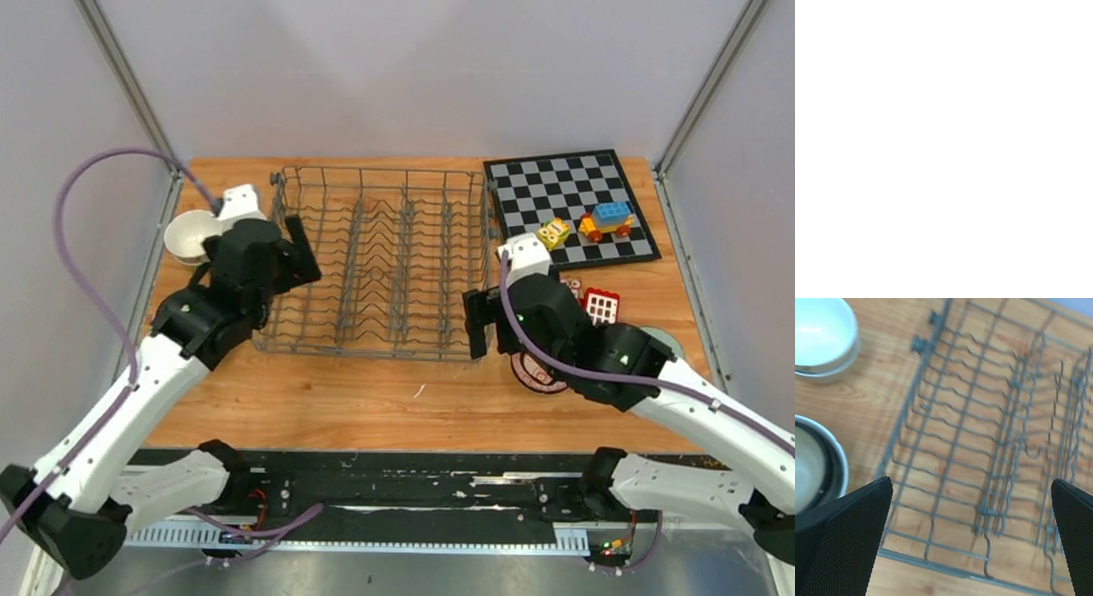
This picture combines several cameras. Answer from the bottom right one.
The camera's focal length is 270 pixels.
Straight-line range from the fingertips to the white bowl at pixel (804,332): 38cm.
